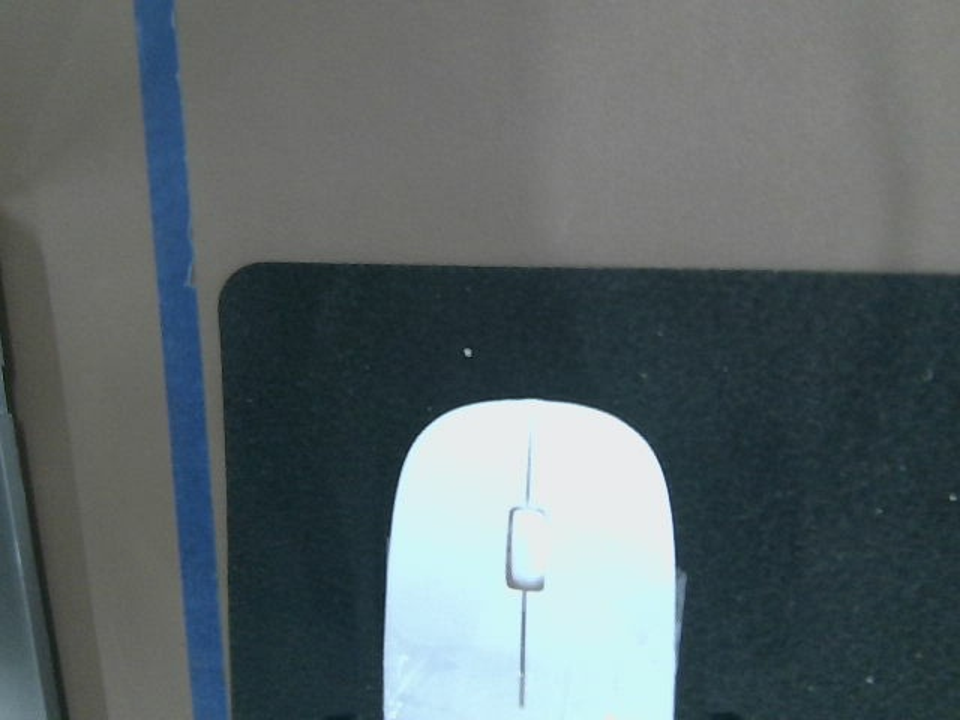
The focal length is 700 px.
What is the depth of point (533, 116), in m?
0.145
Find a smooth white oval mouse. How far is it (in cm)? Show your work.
Pixel: (531, 581)
Edges: (389, 560), (674, 560)
Apparent size = 674 - 389 = 285 px
True size ≈ 5.5 cm
Distance = focal length · true size / apparent size = 700 · 5.5 / 285 = 13.5 cm
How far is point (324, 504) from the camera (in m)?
0.166
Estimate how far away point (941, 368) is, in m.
0.138
